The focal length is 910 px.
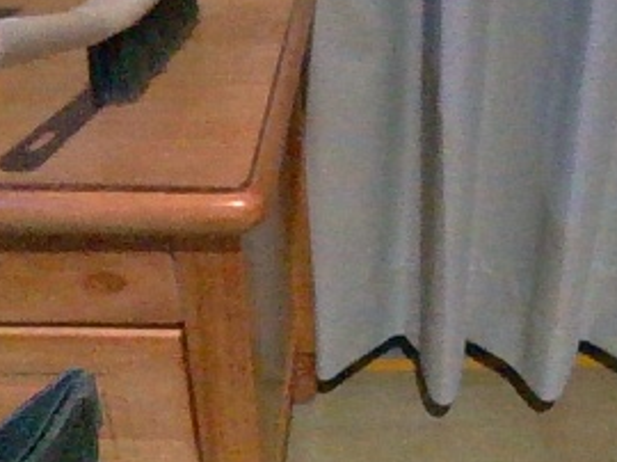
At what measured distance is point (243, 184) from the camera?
0.49m

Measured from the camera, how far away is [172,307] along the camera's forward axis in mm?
534

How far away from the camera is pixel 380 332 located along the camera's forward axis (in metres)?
1.08

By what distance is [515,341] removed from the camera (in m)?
1.08

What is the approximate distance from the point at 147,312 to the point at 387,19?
0.43m

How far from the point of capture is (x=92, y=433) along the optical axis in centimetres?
10.5

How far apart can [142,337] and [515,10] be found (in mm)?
484

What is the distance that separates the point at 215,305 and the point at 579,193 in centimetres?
48.9

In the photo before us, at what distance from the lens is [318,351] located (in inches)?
41.72

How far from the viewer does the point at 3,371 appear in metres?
0.57

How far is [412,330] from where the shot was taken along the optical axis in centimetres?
109.2

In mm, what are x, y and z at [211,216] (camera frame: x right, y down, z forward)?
(-50, -8, 484)

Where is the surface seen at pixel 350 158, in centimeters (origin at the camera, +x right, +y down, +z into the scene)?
(4.4, -7.3, 92.2)

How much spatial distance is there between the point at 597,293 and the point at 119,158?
27.40 inches

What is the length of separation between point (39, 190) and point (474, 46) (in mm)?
450

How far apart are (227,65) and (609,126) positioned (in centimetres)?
41.2

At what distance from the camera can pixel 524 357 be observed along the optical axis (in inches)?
41.96

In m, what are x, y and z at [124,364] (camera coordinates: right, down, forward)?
(-0.109, 0.080, 0.561)
